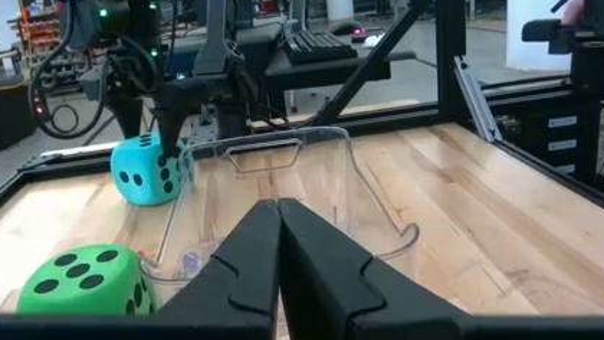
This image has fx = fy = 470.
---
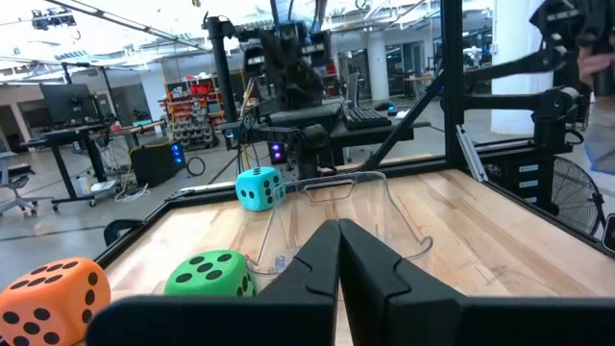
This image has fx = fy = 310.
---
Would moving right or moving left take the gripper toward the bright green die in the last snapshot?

left

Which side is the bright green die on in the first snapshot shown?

left

